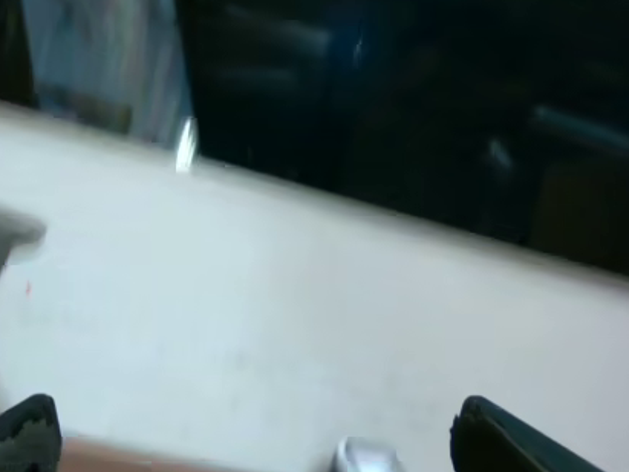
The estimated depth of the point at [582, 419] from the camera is 29.5 inches.
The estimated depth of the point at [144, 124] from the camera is 23.9 inches.
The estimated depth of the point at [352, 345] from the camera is 26.2 inches.
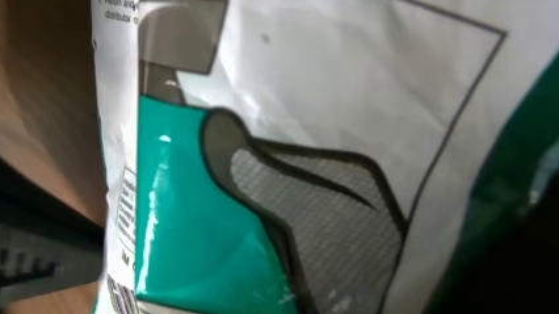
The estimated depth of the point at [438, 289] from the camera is 2.5 inches.
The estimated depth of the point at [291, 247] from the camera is 2.5 inches.
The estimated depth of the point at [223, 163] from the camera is 2.6 inches.
